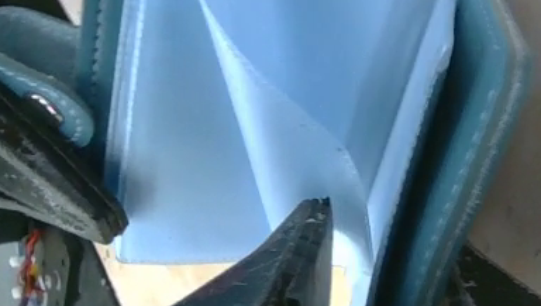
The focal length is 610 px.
**Need depth of point [252, 98] from the camera. (Unit: cm) Tell me briefly.**
Close to 13.2 cm.

**I need the actual distance from point [352, 123] to point [137, 71], not the on-screen one. (Unit: cm) Tell me briefly.**
Around 4.6 cm.

**Who's closer to the camera, point [224, 202] or point [352, 123]? Tell me briefly.**
Going with point [352, 123].

**How far do you reckon point [290, 153] is from point [200, 69] (cm)? Tell me briefly.**
approx 2.6 cm

**What's the distance from my viewpoint to point [290, 153] (cm)? Tell me briefly.**
Close to 13.7 cm.

**What's the depth of point [200, 69] in this frame (cm)? Tell me briefly.**
It's 13.3 cm away.

**What's the depth of point [137, 71] in this frame (cm)? Tell me briefly.**
Estimated at 13.3 cm.

